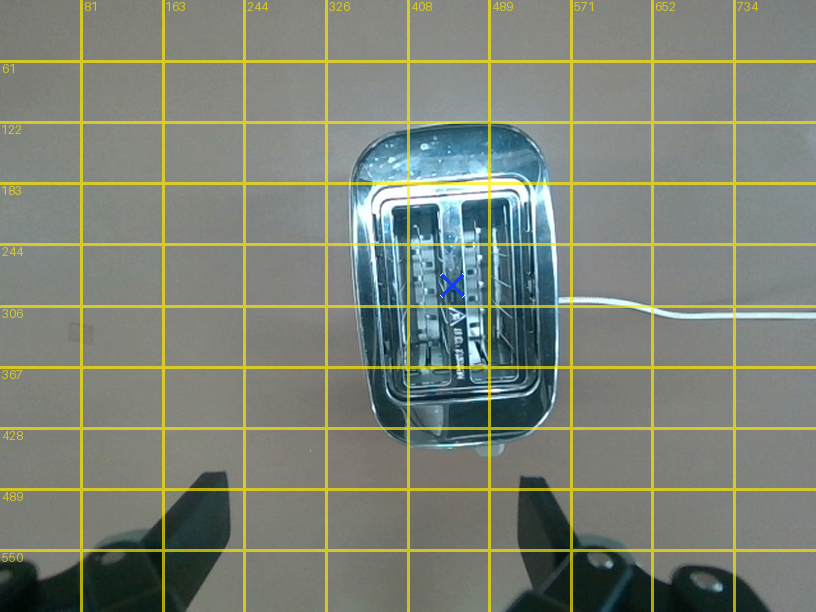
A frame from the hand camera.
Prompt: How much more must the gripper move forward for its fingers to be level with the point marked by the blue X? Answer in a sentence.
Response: The approach depth from the fingertips to the point marked by the blue X is about 21.6 centimetres.

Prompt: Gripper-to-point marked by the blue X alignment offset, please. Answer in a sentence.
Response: Getting the TCP in line with the point marked by the blue X takes 4.4 centimetres right and 5.2 centimetres up.

